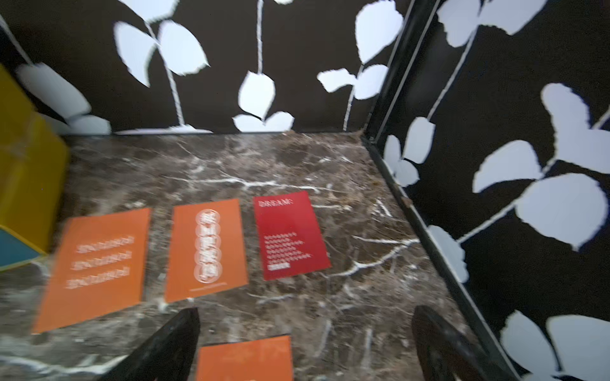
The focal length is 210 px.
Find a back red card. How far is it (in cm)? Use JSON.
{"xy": [290, 234], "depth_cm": 34.2}
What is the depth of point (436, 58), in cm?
40.7
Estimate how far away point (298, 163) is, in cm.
45.0
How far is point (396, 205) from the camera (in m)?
0.42
